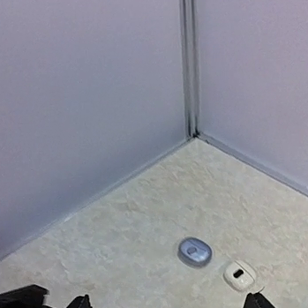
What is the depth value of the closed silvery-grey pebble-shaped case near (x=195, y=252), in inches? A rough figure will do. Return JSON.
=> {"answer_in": 20}
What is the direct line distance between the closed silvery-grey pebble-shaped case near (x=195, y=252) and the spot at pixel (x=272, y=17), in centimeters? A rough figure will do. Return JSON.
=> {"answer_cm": 47}
